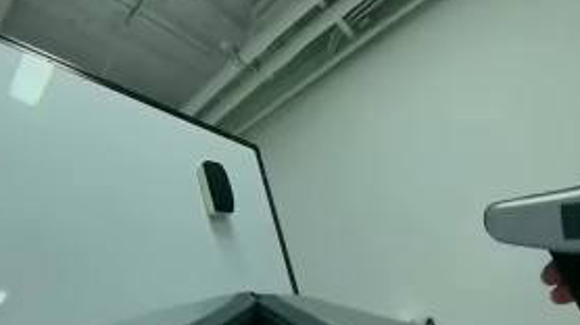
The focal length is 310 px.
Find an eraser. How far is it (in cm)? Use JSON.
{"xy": [218, 190], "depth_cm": 62.3}
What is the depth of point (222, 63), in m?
2.15
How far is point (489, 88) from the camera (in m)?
1.30
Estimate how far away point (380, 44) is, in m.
1.75
